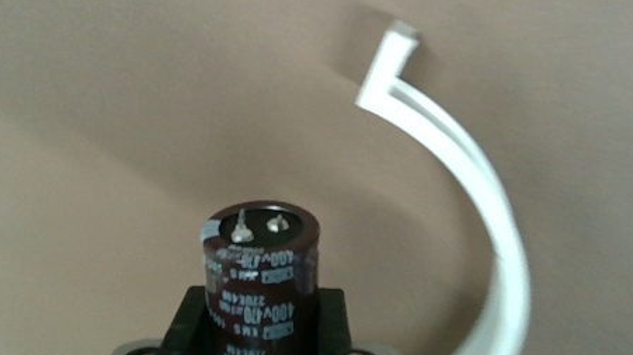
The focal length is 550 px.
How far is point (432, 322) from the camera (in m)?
0.217
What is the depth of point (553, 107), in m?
0.181
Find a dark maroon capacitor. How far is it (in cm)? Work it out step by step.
Position in the image: (258, 293)
Opposite edges: (207, 302), (317, 302)
Apparent span = 317 - 207 = 110 px
True span ≈ 2.8 cm
Distance = focal length × true span / apparent span = 550 × 2.8 / 110 = 14.0 cm
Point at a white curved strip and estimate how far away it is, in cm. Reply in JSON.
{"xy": [494, 211], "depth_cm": 17.3}
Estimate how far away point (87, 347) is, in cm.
26.7
